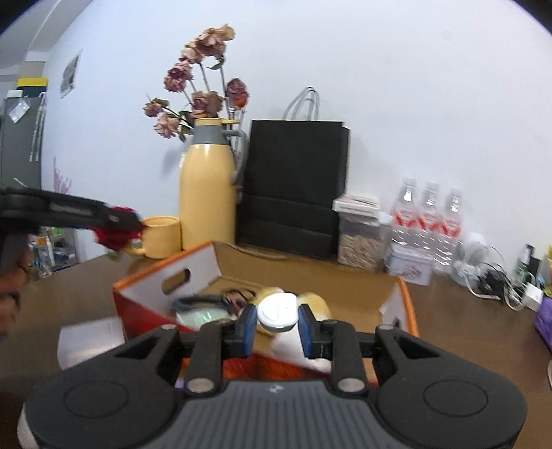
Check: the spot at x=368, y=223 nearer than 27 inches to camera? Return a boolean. True
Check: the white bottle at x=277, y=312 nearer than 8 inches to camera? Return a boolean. True
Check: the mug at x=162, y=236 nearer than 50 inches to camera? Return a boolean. True
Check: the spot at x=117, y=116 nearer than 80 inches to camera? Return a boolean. True
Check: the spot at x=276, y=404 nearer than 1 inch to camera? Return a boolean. False
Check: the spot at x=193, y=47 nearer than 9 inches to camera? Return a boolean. False
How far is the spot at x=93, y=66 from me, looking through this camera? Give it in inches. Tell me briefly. I'd estimate 39.3 inches.
